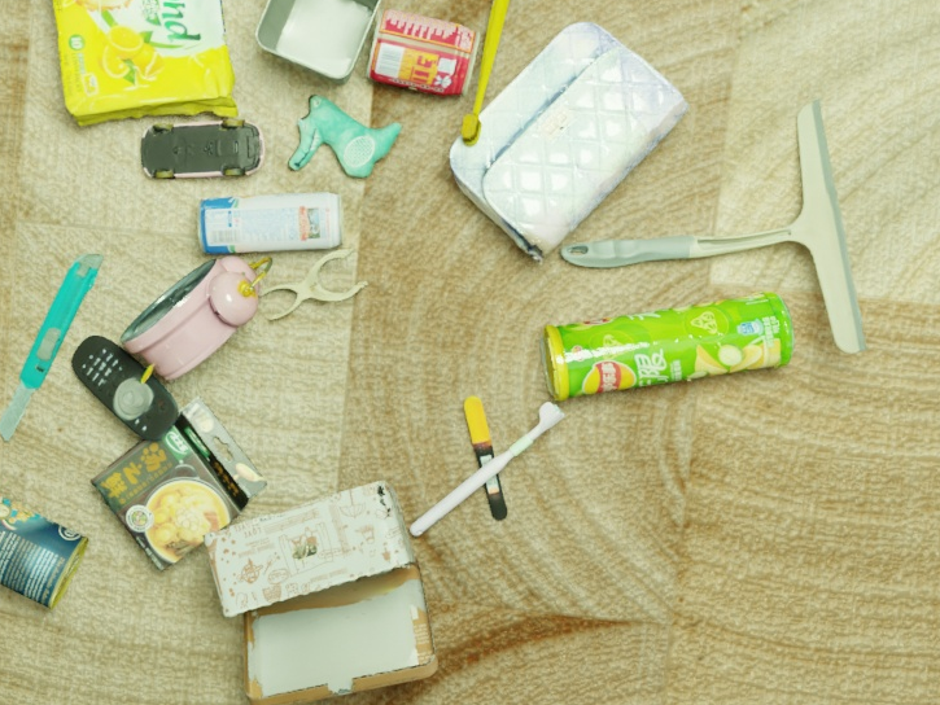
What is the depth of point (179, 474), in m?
1.119
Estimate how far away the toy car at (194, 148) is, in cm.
112.6
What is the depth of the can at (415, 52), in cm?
109.1
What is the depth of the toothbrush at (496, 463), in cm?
112.5
